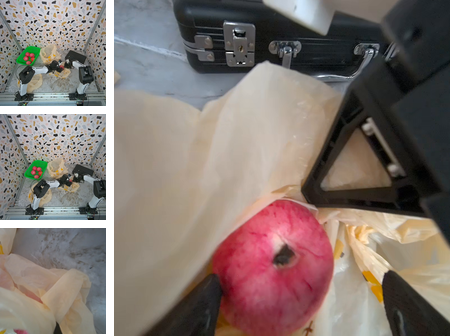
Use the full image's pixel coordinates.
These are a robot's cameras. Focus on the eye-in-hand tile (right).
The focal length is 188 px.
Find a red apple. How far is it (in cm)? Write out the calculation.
Location: (273, 267)
Opposite edges: (240, 226), (309, 320)
Size in pixels = √((309 − 240)² + (320 − 226)²) = 117 px
Actual size ≈ 5.8 cm
Depth = focal length × actual size ÷ size in pixels = 188 × 5.8 ÷ 117 = 9.3 cm
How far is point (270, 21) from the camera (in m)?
0.169
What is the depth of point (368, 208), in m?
0.093
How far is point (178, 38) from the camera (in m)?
0.212
